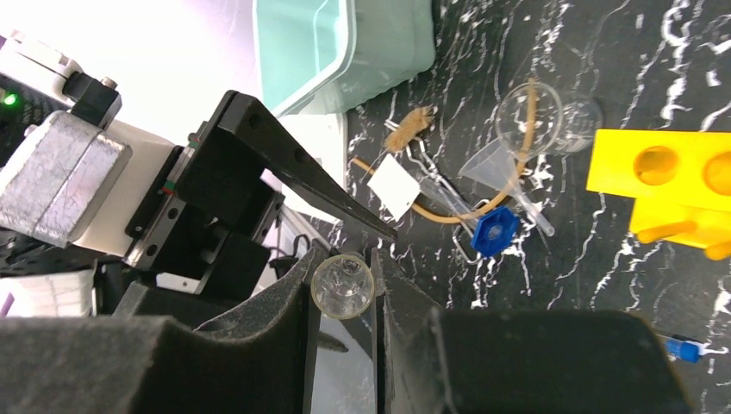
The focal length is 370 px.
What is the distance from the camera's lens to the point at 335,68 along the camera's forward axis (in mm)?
392

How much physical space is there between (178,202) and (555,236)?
322mm

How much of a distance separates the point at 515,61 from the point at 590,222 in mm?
175

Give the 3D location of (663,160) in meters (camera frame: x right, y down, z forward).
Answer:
(0.165, -0.028, 0.205)

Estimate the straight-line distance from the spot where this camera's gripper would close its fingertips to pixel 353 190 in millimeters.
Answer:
516

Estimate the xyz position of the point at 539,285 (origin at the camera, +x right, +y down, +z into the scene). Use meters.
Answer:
(0.172, 0.075, 0.370)

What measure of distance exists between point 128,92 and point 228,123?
0.686 m

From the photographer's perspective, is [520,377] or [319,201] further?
[319,201]

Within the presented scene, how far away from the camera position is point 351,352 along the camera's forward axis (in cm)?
71.6

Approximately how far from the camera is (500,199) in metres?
0.391

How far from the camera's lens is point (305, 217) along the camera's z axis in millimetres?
849

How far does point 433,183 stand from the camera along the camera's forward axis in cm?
48.5

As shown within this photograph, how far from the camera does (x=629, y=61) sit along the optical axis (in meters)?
0.290

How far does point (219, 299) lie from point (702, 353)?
33.0 centimetres

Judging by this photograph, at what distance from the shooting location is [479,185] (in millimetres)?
425

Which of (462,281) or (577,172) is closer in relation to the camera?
(577,172)

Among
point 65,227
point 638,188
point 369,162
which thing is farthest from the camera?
point 369,162

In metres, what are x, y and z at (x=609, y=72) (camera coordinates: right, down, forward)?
(0.199, -0.113, 0.303)

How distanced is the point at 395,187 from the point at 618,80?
0.302 metres

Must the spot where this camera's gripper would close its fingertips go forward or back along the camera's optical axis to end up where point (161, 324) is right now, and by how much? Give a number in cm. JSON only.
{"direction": "back", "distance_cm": 11.5}

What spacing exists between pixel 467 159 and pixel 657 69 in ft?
0.640

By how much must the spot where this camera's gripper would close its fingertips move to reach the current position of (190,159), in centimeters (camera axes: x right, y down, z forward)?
(-7.6, -4.2, 2.7)

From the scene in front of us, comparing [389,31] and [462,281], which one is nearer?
[389,31]

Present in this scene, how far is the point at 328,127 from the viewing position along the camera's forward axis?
70.3 centimetres

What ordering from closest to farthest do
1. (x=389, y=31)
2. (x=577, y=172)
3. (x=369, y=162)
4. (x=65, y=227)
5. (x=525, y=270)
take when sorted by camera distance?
(x=65, y=227) < (x=577, y=172) < (x=525, y=270) < (x=389, y=31) < (x=369, y=162)

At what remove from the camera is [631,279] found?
30.0 cm

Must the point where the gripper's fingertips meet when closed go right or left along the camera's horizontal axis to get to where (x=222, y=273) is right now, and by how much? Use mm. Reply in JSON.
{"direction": "left", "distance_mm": 69}
